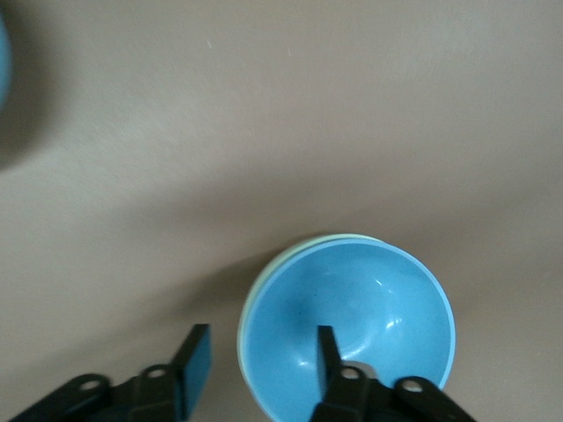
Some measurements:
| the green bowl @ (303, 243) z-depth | 234 millimetres |
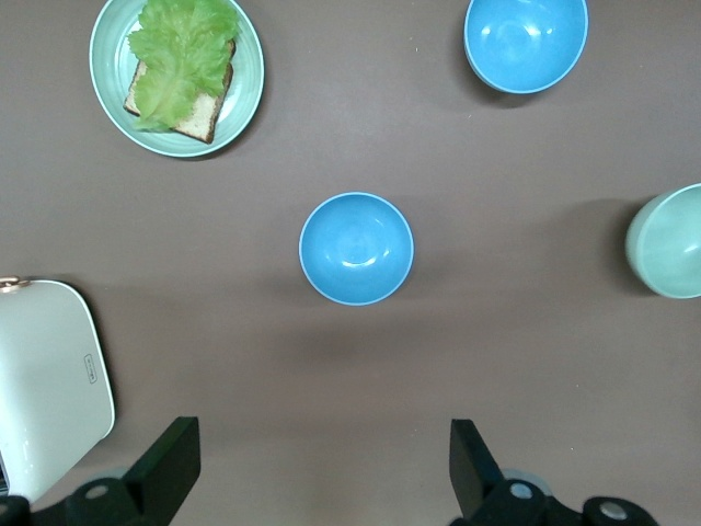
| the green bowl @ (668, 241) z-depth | 539 millimetres |
